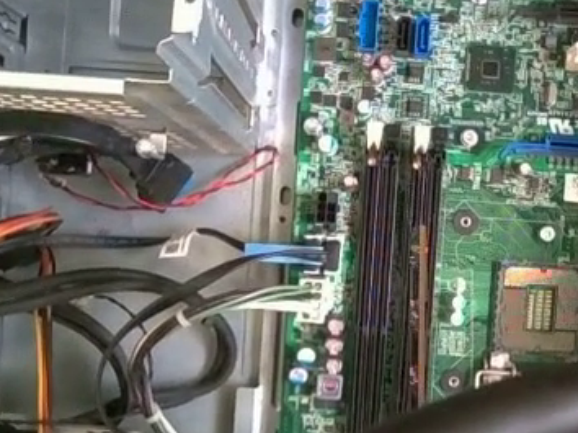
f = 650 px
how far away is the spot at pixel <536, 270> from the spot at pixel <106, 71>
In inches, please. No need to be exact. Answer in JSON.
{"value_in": 9}
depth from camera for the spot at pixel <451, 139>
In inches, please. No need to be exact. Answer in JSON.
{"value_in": 12}
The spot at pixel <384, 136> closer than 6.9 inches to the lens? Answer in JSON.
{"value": false}
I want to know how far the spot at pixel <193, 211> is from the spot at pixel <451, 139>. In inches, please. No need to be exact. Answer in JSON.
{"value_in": 5}
